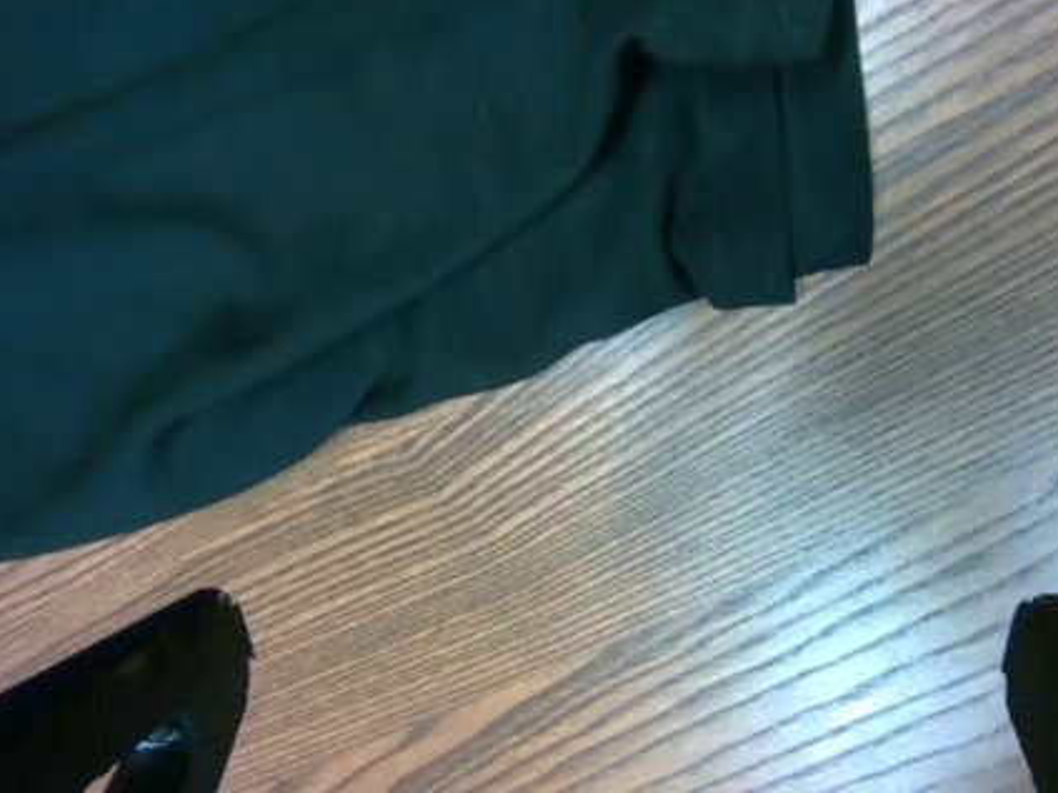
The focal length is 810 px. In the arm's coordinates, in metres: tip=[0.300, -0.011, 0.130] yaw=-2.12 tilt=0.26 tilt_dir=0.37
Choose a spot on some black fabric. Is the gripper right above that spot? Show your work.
Black fabric: at (296, 151)
Where the gripper would land: (732, 331)
Offset right in the picture ≈ -0.133 m
Offset up in the picture ≈ 0.047 m
Picture right, in the arm's axes = (cos(yaw), sin(yaw)) = (cos(-2.12), sin(-2.12)) = (-0.522, -0.853)
Picture up, in the arm's axes = (-sin(yaw), cos(yaw)) = (0.853, -0.522)
Move = offset right × picture right + offset up × picture up = -0.133 × (-0.522, -0.853) + 0.047 × (0.853, -0.522) = (0.110, 0.089) m
Target = tip + move = (0.300, -0.011) + (0.110, 0.089) = (0.410, 0.078) m
Length of the move = √(0.110² + 0.089²) = 0.141 m
Lined up (within 0.02 m)? 0.141 ≥ 0.02, so no
